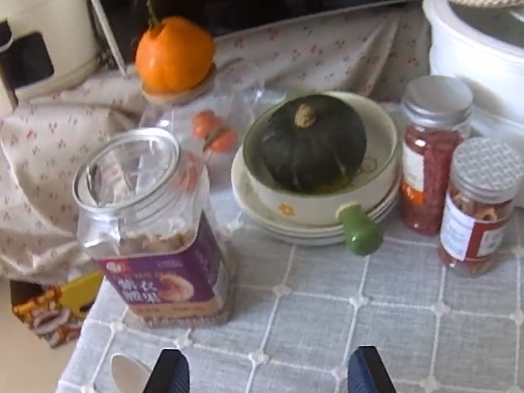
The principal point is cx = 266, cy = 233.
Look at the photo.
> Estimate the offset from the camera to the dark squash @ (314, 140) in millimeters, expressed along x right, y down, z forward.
(40, -83, 397)
